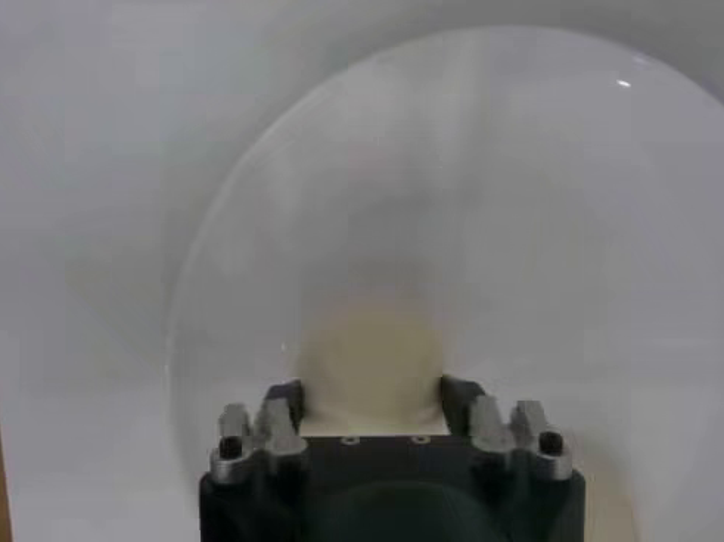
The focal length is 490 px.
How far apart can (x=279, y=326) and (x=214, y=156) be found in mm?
87

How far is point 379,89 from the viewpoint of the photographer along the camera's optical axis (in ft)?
0.698

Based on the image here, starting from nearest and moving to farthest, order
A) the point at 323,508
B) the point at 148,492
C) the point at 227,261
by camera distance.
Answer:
1. the point at 323,508
2. the point at 227,261
3. the point at 148,492

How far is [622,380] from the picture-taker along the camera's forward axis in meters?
0.250

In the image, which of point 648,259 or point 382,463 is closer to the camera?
point 382,463

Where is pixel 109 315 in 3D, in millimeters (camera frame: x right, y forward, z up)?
(-123, 233, -22)

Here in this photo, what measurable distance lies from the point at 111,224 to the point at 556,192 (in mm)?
215

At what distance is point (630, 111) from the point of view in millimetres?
227

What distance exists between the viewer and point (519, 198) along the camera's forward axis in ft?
0.775

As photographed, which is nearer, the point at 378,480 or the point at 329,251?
the point at 378,480

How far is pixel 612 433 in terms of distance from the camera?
252 mm

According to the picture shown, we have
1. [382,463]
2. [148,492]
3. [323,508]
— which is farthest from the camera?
[148,492]

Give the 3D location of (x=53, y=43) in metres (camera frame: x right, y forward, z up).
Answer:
(-0.144, 0.223, 0.106)

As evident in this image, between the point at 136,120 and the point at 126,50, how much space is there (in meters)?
0.032

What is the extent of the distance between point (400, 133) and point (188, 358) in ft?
0.463

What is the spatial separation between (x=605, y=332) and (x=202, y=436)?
0.205 meters

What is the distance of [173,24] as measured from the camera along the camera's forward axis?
0.226m

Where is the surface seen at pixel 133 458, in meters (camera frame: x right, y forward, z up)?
(-0.115, 0.238, -0.094)

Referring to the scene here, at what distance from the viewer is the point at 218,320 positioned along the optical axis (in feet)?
0.727

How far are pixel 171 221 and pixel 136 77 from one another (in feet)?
0.227

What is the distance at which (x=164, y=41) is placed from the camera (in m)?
0.227

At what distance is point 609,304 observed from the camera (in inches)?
9.68
